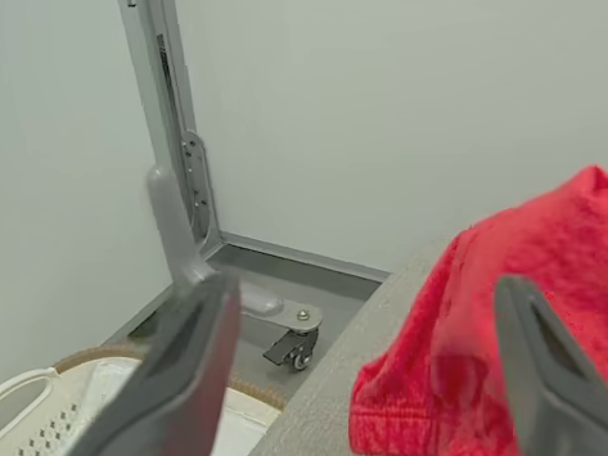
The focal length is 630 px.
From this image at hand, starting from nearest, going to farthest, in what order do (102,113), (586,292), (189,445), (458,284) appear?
(189,445)
(586,292)
(458,284)
(102,113)

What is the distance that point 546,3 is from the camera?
0.59 m

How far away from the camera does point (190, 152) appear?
0.88 meters

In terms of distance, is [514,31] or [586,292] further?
[514,31]

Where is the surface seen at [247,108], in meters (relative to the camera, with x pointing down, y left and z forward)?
(-0.157, 0.072, 0.839)

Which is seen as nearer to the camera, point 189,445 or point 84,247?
point 189,445

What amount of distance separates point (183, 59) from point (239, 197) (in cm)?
20.7

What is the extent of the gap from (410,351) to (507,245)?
2.48 inches

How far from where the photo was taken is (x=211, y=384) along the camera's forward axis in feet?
0.28

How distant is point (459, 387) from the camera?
173 millimetres

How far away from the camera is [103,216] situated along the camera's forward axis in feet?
2.42

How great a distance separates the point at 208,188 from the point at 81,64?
299mm

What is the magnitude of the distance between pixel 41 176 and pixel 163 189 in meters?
0.17

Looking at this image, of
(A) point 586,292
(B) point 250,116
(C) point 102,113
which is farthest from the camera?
(B) point 250,116

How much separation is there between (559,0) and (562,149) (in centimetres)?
15.3

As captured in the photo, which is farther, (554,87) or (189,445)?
(554,87)

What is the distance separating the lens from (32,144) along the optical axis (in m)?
0.63

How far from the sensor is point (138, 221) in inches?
31.14

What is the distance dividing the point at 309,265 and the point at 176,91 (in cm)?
31.1

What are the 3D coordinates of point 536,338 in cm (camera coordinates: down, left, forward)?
(1.6, -3.3, 8.7)

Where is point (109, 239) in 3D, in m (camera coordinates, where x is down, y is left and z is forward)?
(0.014, 0.226, 0.752)

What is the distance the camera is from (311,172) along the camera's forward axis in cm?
84.0

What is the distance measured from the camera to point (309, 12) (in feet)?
2.37
